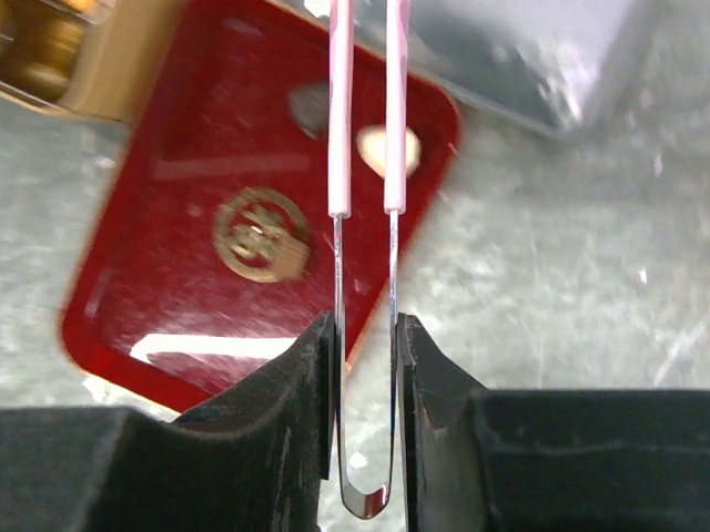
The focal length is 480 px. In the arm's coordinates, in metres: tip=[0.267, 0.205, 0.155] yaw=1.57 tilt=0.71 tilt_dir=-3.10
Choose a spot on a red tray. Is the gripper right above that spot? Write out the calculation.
Red tray: at (182, 316)
Spot straight below the gripper: (389, 256)
Error right in the picture ≈ -0.128 m
Error up in the picture ≈ -0.038 m
Picture right, in the arm's axes = (cos(yaw), sin(yaw)) = (cos(1.57), sin(1.57)) = (0.001, 1.000)
Picture up, in the arm's axes = (-sin(yaw), cos(yaw)) = (-1.000, 0.001)
Move = error right · picture right + error up · picture up = -0.128 · (0.001, 1.000) + (-0.038) · (-1.000, 0.001) = (0.038, -0.128) m
Goal = tip + move = (0.267, 0.205) + (0.038, -0.128) = (0.305, 0.077) m
Distance to move = √(0.038² + (-0.128)²) = 0.134 m
Lined up (within 0.02 m)? 0.134 ≥ 0.02, so no
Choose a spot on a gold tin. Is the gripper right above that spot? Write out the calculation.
Gold tin: at (64, 55)
Spot straight below the gripper: (389, 256)
Error right in the picture ≈ -0.169 m
Error up in the picture ≈ 0.109 m
Picture right, in the arm's axes = (cos(yaw), sin(yaw)) = (cos(1.57), sin(1.57)) = (0.001, 1.000)
Picture up, in the arm's axes = (-sin(yaw), cos(yaw)) = (-1.000, 0.001)
Move = error right · picture right + error up · picture up = -0.169 · (0.001, 1.000) + 0.109 · (-1.000, 0.001) = (-0.109, -0.169) m
Goal = tip + move = (0.267, 0.205) + (-0.109, -0.169) = (0.158, 0.036) m
Distance to move = √((-0.109)² + (-0.169)²) = 0.201 m
Lined up (within 0.02 m)? 0.201 ≥ 0.02, so no
